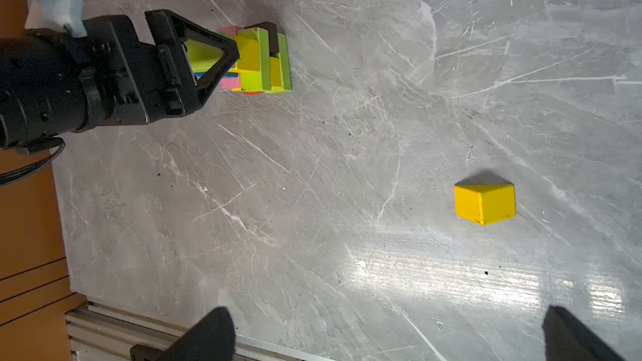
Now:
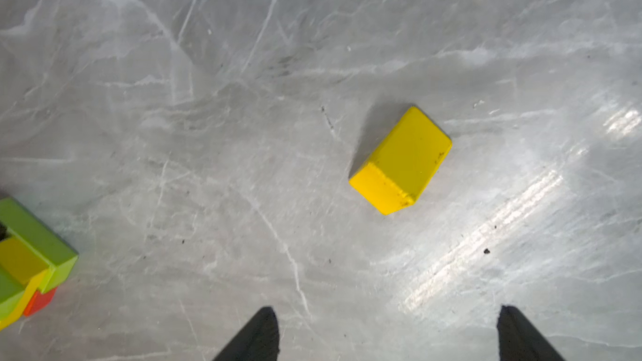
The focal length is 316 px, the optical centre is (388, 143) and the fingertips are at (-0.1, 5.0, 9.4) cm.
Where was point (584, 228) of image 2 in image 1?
[538, 303]
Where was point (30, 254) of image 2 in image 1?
[278, 74]
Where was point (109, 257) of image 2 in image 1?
[305, 105]
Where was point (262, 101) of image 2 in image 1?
[448, 117]
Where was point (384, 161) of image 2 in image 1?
[485, 197]
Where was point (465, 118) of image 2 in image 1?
[530, 211]
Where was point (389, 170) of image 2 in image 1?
[484, 202]
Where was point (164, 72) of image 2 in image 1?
[416, 62]
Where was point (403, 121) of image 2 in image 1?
[505, 187]
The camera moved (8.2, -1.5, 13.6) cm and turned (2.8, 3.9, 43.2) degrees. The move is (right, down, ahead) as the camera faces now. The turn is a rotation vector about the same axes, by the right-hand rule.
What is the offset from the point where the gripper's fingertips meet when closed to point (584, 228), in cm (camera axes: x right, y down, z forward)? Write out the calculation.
Same point in image 1: (538, 303)
Lens distortion: small, but non-square pixels can throw off triangulation
Estimated depth ≈ 16.4 cm
Right of the camera ≈ 10.2 cm
Down from the camera ≈ 4.1 cm
From the fingertips = (right, down, depth) - fingertips = (10.2, 4.1, 16.4) - (-0.1, 5.0, 9.4) = (10.3, -0.9, 7.0) cm
Would closing now pinch that exact spot? no
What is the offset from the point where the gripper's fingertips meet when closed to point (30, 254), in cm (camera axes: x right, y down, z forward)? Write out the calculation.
Same point in image 1: (278, 74)
Lens distortion: small
With the camera's turn undone = (278, 74) rotated by (-2.8, -3.9, -43.2) degrees = (243, 191)
Shift in x = 243 - 30 = 213 px
Pixels from centre = 243 - 388 = -145 px
Depth = (focal length · move right - pixels from centre · move ahead) / shift = (316 · 8.2 - (-145) · 13.6) / 213 = (2591.2 - (-1972)) / 213 = 4563.2 / 213 = 21.4 cm
Right of the camera ≈ -24.3 cm
Down from the camera ≈ 7.1 cm
From the fingertips = (right, down, depth) - fingertips = (-24.3, 7.1, 21.4) - (-0.1, 5.0, 9.4) = (-24.2, 2.1, 12.0) cm
Would closing now pinch that exact spot? no
